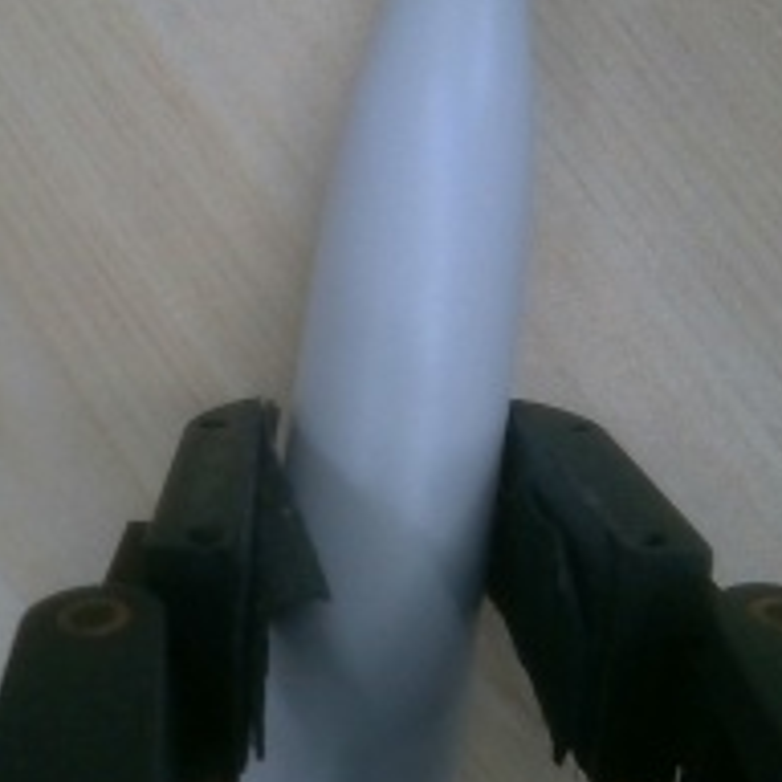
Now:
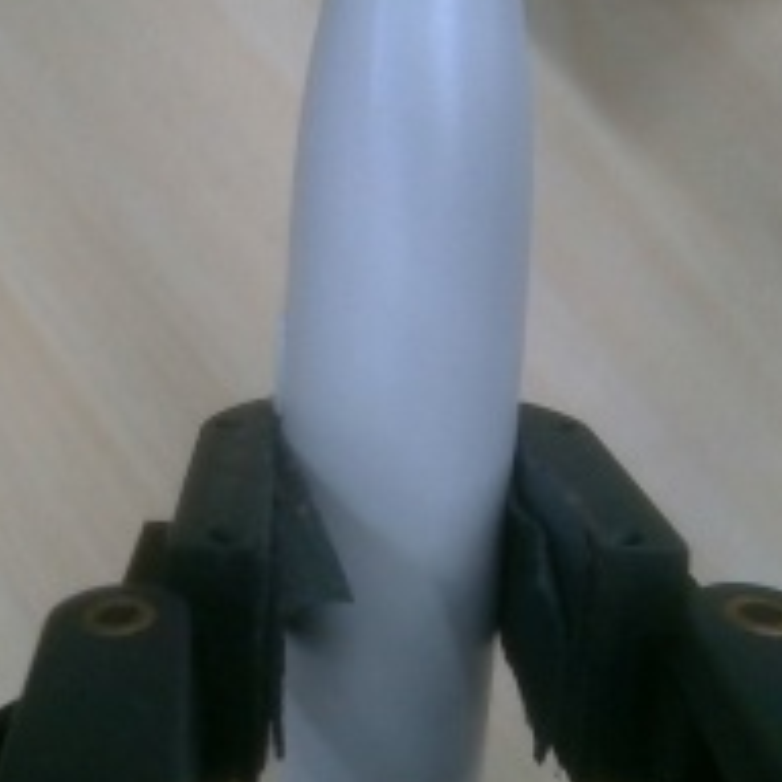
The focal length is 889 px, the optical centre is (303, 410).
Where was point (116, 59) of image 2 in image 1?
out of view
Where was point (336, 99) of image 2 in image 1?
moved
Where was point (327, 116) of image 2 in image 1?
moved
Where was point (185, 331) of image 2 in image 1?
out of view
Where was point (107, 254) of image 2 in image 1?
out of view
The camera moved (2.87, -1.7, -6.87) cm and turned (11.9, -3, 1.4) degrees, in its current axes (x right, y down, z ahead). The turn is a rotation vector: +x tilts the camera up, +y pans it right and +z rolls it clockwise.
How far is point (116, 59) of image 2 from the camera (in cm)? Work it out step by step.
Same point in image 1: out of view, so can't triangulate
Estimated depth: about 20.9 cm
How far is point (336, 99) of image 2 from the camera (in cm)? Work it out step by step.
Same point in image 1: it moved, so can't triangulate
Estimated depth: about 8.4 cm
